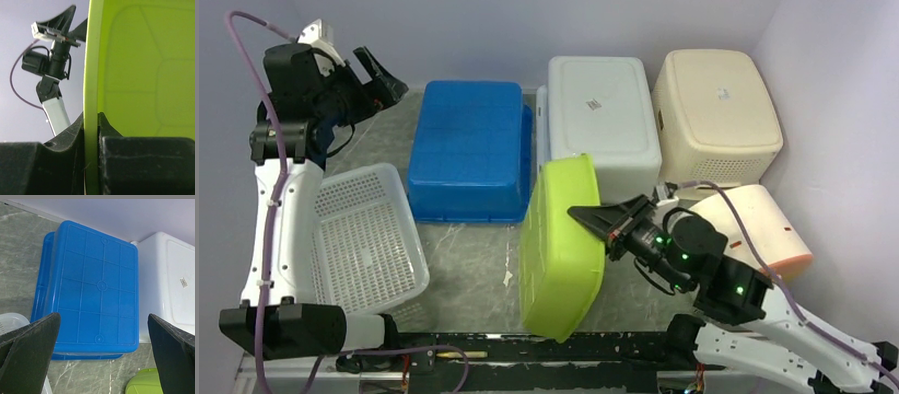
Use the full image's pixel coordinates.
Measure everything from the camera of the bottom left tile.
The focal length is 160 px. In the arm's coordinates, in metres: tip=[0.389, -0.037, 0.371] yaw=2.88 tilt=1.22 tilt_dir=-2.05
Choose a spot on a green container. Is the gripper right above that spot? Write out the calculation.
Green container: pixel (143, 385)
Spot straight below the gripper: (59, 333)
Offset right in the image ≈ 0.268 m
Offset up in the image ≈ -0.142 m
Image right, in the arm's axes = (cos(yaw), sin(yaw)) = (cos(2.88), sin(2.88)) = (-0.966, 0.259)
Image up, in the arm's axes = (-sin(yaw), cos(yaw)) = (-0.259, -0.966)
Move = offset right × image right + offset up × image up = 0.268 × (-0.966, 0.259) + (-0.142) × (-0.259, -0.966) = (-0.222, 0.207) m
Goal = tip + move = (0.389, -0.037) + (-0.222, 0.207) = (0.167, 0.170) m
Distance to move = √((-0.222)² + 0.207²) = 0.304 m
Lined up (within 0.02 m)? 0.304 ≥ 0.02, so no
